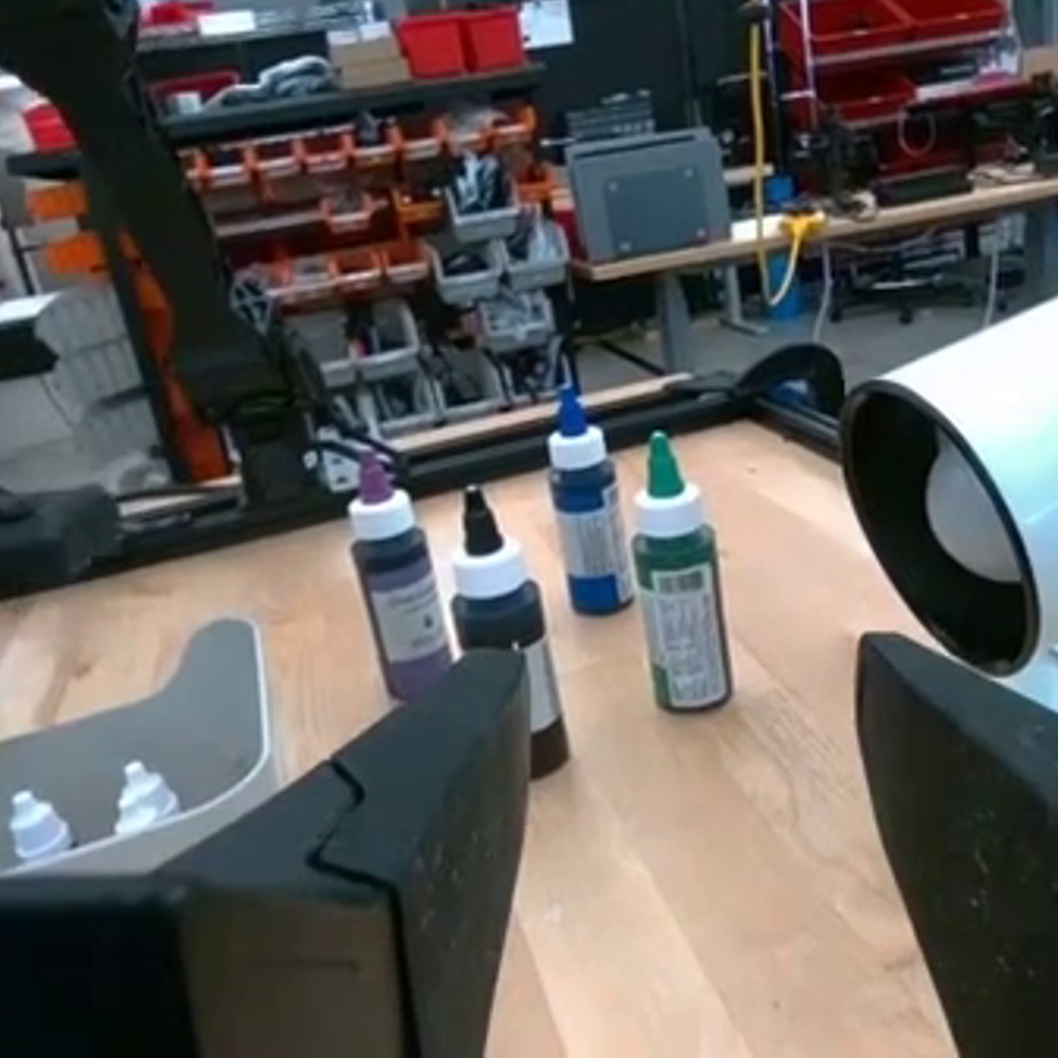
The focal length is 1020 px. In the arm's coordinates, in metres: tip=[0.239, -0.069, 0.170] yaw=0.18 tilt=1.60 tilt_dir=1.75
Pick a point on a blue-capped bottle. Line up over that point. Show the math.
Blue-capped bottle: pixel (582, 466)
Spot straight below the gripper: below the picture
Error right in the picture: about -0.035 m
Error up in the picture: about 0.393 m
Picture right, in the arm's axes = (cos(yaw), sin(yaw)) = (cos(0.18), sin(0.18)) = (0.984, 0.179)
Picture up, in the arm's axes = (-sin(yaw), cos(yaw)) = (-0.179, 0.984)
Move = error right * picture right + error up * picture up = -0.035 * (0.984, 0.179) + 0.393 * (-0.179, 0.984) = (-0.105, 0.380) m
Target = tip + move = (0.239, -0.069) + (-0.105, 0.380) = (0.134, 0.311) m
Length of the move = sqrt((-0.105)^2 + 0.380^2) = 0.394 m
Already lined up (within 0.02 m)? 0.394 >= 0.02, so no
